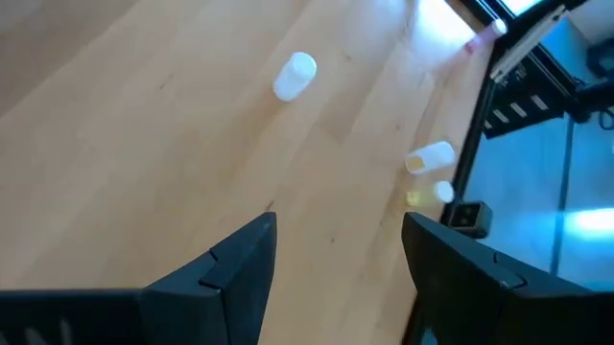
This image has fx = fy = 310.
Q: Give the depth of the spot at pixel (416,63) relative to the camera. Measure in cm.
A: 50.7
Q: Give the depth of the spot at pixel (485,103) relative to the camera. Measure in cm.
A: 56.4
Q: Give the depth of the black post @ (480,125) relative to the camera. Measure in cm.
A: 54.3
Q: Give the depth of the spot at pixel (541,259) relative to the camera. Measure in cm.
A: 190.2
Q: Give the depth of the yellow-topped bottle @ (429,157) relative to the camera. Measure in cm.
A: 41.0
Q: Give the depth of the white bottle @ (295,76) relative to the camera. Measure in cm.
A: 33.5
